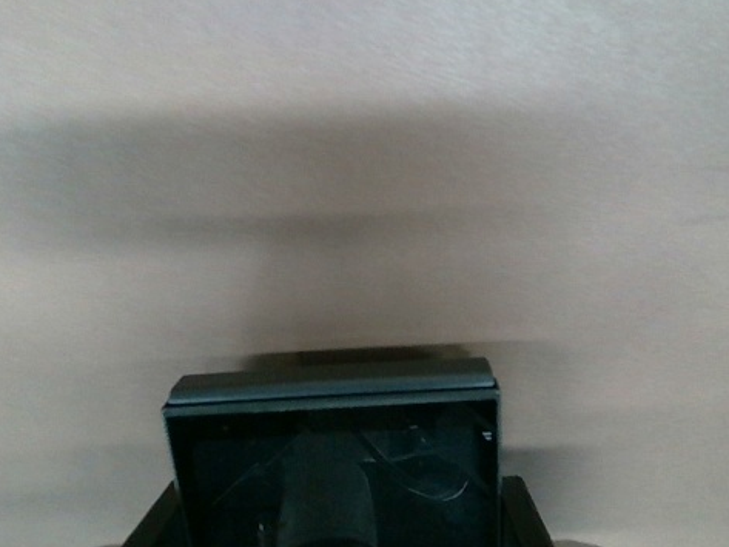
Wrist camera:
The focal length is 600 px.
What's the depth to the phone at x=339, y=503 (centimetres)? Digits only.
13.3

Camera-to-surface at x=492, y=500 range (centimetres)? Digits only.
13.2

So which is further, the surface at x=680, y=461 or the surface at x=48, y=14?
surface at x=680, y=461

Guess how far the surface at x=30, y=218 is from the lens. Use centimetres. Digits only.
14.2

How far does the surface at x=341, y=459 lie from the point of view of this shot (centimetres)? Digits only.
13.1

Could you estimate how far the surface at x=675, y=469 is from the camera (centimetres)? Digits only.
15.0

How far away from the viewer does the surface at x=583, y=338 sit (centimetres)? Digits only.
14.1

